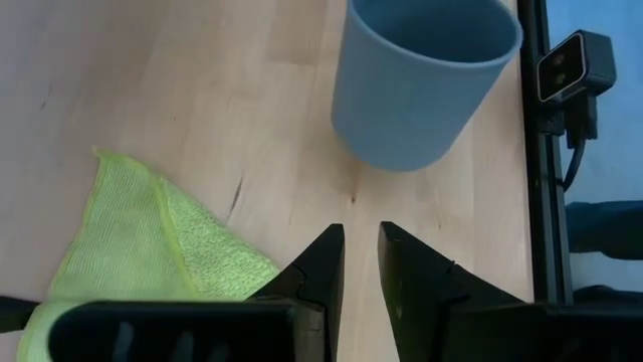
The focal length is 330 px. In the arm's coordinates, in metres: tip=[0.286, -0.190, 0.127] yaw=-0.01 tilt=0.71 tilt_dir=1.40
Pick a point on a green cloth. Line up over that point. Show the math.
Green cloth: pixel (141, 250)
Spot straight below the gripper: (315, 274)
Gap right in the picture ≈ -0.120 m
Gap up in the picture ≈ 0.015 m
Picture right, in the arm's axes = (cos(yaw), sin(yaw)) = (cos(-0.01), sin(-0.01)) = (1.000, -0.010)
Picture up, in the arm's axes = (-sin(yaw), cos(yaw)) = (0.010, 1.000)
Move = gap right * picture right + gap up * picture up = -0.120 * (1.000, -0.010) + 0.015 * (0.010, 1.000) = (-0.120, 0.016) m
Goal = tip + move = (0.286, -0.190) + (-0.120, 0.016) = (0.166, -0.174) m
Distance to move = sqrt((-0.120)^2 + 0.016^2) = 0.121 m
Lined up before moving (within 0.02 m)? 0.121 >= 0.02, so no
